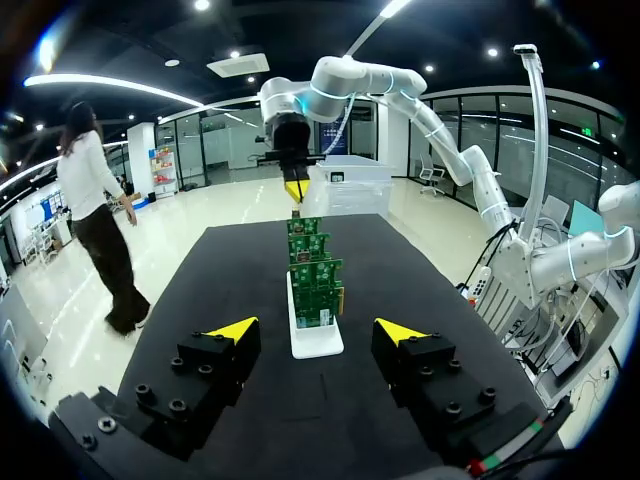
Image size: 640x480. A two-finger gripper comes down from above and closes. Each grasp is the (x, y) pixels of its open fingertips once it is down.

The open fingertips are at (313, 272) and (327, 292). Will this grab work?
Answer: Yes

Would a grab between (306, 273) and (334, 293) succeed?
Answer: Yes

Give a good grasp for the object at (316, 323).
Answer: [[285, 286], [345, 278]]

